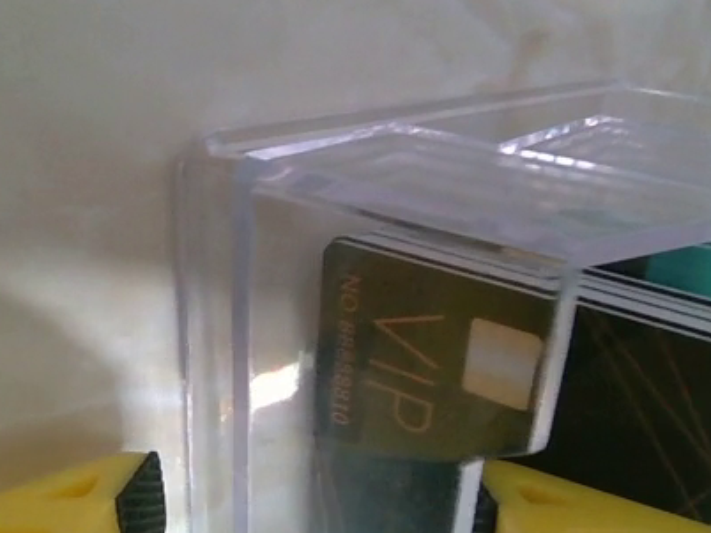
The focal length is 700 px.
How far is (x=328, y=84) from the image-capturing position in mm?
98

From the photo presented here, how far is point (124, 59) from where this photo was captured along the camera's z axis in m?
0.079

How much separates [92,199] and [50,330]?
0.058ft

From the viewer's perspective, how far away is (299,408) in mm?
120

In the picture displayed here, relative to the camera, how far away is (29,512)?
71 mm

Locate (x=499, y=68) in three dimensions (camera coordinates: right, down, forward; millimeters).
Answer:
(25, -34, 120)

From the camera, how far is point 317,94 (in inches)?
3.86

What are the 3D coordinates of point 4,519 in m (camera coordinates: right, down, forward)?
(-0.036, 0.026, 0.070)

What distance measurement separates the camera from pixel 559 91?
0.133 metres

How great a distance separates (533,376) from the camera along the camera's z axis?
8.1 centimetres

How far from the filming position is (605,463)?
0.276 ft

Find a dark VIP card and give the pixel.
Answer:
(411, 372)

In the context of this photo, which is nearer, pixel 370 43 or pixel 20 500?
pixel 20 500

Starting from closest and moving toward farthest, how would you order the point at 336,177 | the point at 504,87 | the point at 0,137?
1. the point at 0,137
2. the point at 336,177
3. the point at 504,87

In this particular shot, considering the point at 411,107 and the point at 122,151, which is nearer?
the point at 122,151

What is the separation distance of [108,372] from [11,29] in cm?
4.6

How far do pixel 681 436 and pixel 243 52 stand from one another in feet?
0.225

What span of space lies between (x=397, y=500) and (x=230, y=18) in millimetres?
67
